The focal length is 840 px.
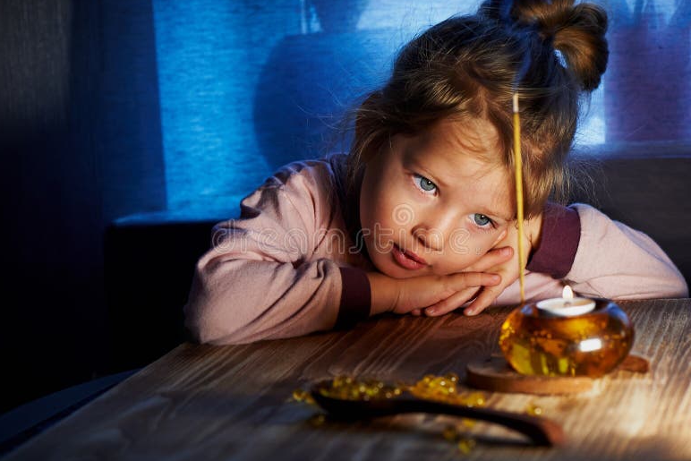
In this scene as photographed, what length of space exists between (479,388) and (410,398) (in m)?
0.13

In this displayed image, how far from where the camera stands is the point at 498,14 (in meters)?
1.33

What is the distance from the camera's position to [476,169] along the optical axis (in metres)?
1.13

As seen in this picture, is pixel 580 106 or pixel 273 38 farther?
pixel 273 38

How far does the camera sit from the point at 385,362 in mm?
938

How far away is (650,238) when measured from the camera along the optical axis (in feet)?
5.16

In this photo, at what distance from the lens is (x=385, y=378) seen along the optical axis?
2.87ft

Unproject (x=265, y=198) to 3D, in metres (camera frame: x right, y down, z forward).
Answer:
(-0.13, -0.05, 1.31)

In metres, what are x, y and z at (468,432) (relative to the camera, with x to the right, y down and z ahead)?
(0.10, 0.17, 0.69)

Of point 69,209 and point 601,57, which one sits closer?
point 601,57

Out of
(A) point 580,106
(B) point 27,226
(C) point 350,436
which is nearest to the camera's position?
(C) point 350,436

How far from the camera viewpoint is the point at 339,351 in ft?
3.26

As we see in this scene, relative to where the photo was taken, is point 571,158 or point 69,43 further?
point 69,43

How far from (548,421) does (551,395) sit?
121 millimetres

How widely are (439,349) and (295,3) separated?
1143 mm

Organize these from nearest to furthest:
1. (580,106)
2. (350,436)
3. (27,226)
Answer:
1. (350,436)
2. (580,106)
3. (27,226)

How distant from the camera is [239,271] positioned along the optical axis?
3.69 feet

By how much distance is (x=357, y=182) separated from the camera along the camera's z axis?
1354 millimetres

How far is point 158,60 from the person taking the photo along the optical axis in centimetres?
195

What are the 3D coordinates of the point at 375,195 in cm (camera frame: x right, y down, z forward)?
(4, -5, 121)

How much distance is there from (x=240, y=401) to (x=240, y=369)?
13 cm

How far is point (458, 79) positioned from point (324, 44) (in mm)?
754

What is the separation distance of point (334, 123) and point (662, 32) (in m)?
0.79
